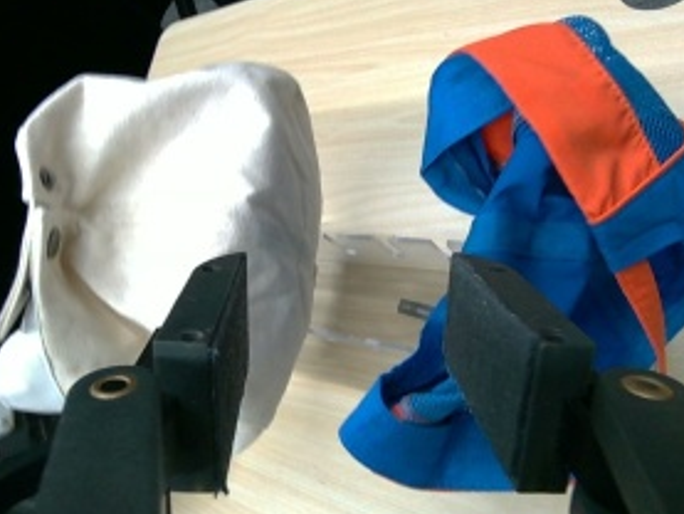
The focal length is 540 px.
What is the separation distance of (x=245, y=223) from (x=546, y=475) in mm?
168

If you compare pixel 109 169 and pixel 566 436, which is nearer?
pixel 566 436

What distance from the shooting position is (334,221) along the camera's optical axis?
17.38 inches

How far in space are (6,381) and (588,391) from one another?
23.3 cm

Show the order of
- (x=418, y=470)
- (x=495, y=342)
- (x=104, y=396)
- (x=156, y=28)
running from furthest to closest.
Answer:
1. (x=156, y=28)
2. (x=418, y=470)
3. (x=495, y=342)
4. (x=104, y=396)

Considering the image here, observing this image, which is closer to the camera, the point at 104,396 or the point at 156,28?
the point at 104,396

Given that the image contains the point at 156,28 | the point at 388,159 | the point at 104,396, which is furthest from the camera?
the point at 156,28

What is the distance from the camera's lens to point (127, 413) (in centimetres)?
6.2

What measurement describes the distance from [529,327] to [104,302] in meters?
0.193

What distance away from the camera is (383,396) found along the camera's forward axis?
0.203 m

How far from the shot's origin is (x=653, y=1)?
35.3 centimetres

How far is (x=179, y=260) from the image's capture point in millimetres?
224

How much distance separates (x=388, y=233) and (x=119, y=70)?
1.221m

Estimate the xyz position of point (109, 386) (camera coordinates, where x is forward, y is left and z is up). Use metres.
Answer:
(0.069, 0.031, -0.017)

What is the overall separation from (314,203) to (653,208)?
0.155 meters

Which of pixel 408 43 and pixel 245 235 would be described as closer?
pixel 245 235

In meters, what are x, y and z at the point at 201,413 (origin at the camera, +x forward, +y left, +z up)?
(0.073, 0.020, -0.022)

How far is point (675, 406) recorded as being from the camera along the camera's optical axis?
67mm

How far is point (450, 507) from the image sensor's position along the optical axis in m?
0.335

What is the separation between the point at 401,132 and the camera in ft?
1.408

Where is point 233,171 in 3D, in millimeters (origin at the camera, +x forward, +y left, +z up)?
(229, 47, 37)

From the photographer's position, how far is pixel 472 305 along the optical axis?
3.74 inches

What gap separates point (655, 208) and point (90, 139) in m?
0.211
